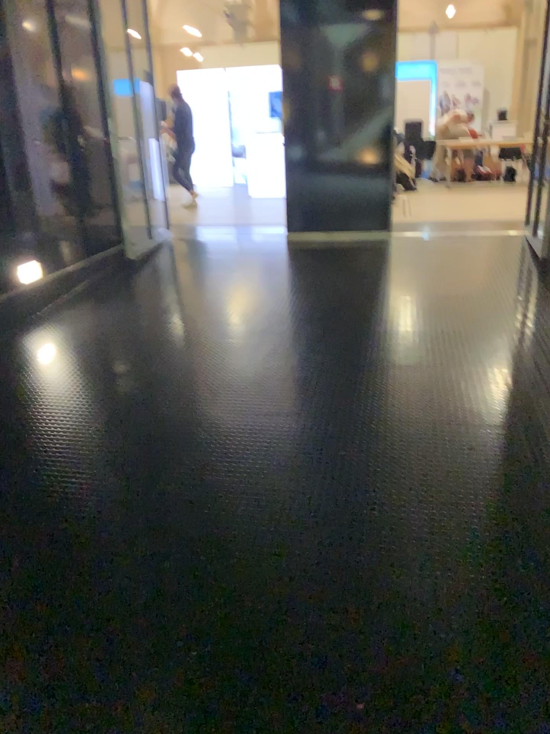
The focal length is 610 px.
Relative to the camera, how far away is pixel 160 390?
130 inches

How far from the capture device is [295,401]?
3107mm

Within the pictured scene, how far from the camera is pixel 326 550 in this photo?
6.91 ft

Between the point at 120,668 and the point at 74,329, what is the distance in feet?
9.74

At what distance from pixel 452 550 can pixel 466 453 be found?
62 centimetres

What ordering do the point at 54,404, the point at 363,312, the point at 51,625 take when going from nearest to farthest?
the point at 51,625
the point at 54,404
the point at 363,312

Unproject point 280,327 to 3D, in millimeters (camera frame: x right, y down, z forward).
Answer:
(31, -253, 4062)

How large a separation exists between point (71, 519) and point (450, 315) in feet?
9.10

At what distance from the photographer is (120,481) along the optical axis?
2.55 m

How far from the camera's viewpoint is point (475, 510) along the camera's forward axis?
2258mm

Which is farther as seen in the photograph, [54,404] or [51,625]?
[54,404]

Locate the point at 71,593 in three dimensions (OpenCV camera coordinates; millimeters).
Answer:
(-664, 742, 1982)

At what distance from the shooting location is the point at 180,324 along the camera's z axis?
13.9 ft

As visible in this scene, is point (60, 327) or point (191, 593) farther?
point (60, 327)

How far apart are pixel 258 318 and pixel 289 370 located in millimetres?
878

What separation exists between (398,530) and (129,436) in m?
1.36

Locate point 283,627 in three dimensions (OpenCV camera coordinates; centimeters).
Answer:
(2, 78, 181)

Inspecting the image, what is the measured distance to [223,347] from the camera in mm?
3812

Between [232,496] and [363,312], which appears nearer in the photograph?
[232,496]

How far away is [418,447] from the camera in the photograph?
8.75 ft

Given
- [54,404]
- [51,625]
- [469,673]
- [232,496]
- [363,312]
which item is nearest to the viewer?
[469,673]

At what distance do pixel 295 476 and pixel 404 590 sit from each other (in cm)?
72

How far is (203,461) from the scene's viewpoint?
2.65 meters
